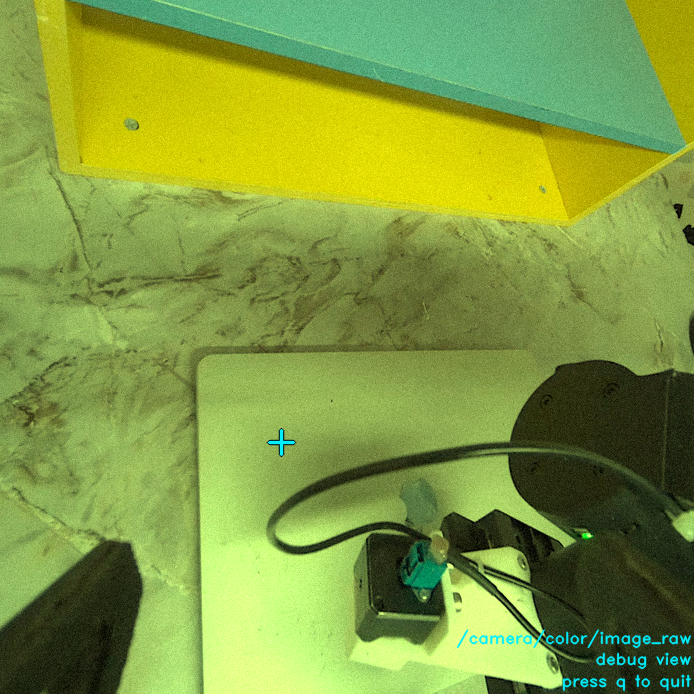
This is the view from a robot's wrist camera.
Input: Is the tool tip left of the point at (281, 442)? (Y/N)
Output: N
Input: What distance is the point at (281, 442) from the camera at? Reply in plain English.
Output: 31.0 cm.
